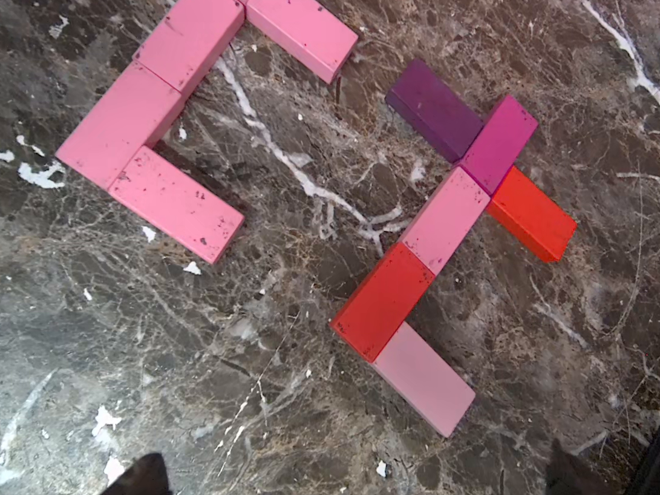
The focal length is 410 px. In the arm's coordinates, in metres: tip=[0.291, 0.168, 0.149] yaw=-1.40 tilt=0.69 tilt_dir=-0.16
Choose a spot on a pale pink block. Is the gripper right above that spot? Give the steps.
Pale pink block: at (409, 364)
Going straight down, the gripper lands at: (292, 384)
Offset right in the picture ≈ 0.065 m
Offset up in the picture ≈ 0.011 m
Picture right, in the arm's axes = (cos(yaw), sin(yaw)) = (cos(-1.40), sin(-1.40)) = (0.170, -0.985)
Picture up, in the arm's axes = (-sin(yaw), cos(yaw)) = (0.985, 0.170)
Move = offset right × picture right + offset up × picture up = 0.065 × (0.170, -0.985) + 0.011 × (0.985, 0.170) = (0.022, -0.062) m
Target = tip + move = (0.291, 0.168) + (0.022, -0.062) = (0.313, 0.106) m
Length of the move = √(0.022² + (-0.062)²) = 0.066 m
Lined up (within 0.02 m)? 0.066 ≥ 0.02, so no
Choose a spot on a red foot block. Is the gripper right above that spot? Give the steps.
Red foot block: at (369, 319)
Going straight down, the gripper lands at: (292, 384)
Offset right in the picture ≈ 0.040 m
Offset up in the picture ≈ 0.035 m
Picture right, in the arm's axes = (cos(yaw), sin(yaw)) = (cos(-1.40), sin(-1.40)) = (0.170, -0.985)
Picture up, in the arm's axes = (-sin(yaw), cos(yaw)) = (0.985, 0.170)
Move = offset right × picture right + offset up × picture up = 0.040 × (0.170, -0.985) + 0.035 × (0.985, 0.170) = (0.041, -0.033) m
Target = tip + move = (0.291, 0.168) + (0.041, -0.033) = (0.332, 0.135) m
Length of the move = √(0.041² + (-0.033)²) = 0.053 m
Lined up (within 0.02 m)? 0.053 ≥ 0.02, so no
